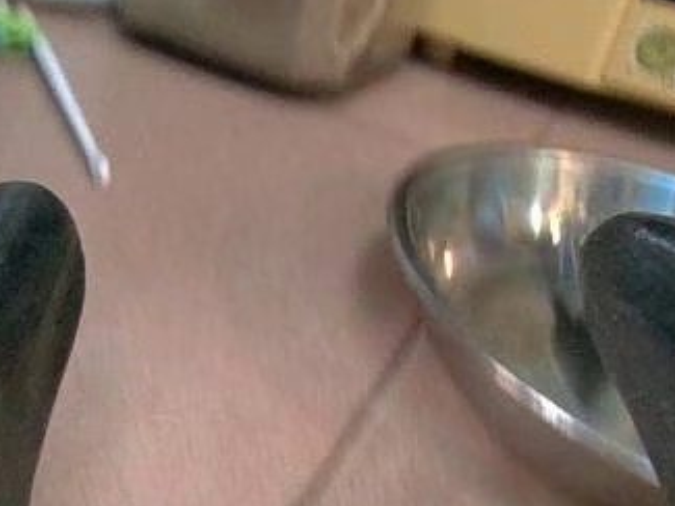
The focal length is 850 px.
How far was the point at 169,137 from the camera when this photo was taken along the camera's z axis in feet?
0.927

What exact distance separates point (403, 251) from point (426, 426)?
40mm

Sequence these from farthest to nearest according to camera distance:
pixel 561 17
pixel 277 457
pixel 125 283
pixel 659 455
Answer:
pixel 561 17 → pixel 125 283 → pixel 277 457 → pixel 659 455

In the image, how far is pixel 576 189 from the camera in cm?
25.2

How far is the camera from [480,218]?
0.771 feet

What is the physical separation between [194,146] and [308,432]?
0.444ft

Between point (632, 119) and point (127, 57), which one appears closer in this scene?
point (127, 57)

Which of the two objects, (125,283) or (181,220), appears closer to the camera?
(125,283)

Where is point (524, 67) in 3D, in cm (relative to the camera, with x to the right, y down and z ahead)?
(8.8, -8.8, 39.4)

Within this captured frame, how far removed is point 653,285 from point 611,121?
0.337 metres

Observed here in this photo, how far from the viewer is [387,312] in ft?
0.726

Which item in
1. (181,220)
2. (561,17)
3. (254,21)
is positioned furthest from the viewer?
(561,17)

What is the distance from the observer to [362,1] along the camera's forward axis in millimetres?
321

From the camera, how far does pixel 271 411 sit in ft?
0.585

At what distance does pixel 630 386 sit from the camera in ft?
0.317

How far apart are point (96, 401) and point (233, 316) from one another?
45mm

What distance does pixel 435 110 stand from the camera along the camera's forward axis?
366 millimetres

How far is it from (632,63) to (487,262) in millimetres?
192

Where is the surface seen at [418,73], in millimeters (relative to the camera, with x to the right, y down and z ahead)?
(39, -87, 403)

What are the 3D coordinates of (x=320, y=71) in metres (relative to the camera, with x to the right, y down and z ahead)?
(-0.007, -0.072, 0.326)

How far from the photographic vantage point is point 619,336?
99mm

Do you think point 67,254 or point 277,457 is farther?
point 277,457

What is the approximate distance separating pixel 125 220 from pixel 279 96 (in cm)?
12.6
